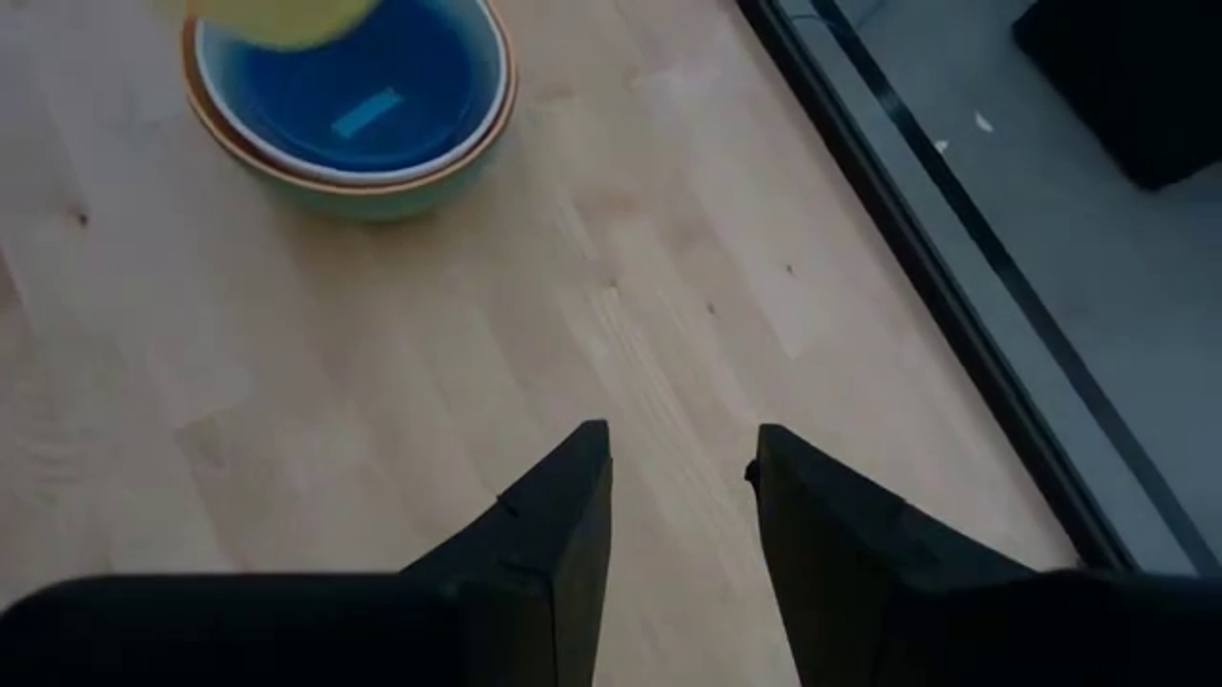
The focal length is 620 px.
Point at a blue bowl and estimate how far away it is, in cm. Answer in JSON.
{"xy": [363, 84], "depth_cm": 37.8}
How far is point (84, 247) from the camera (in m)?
0.346
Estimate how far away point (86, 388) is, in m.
0.326
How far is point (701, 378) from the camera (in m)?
0.413
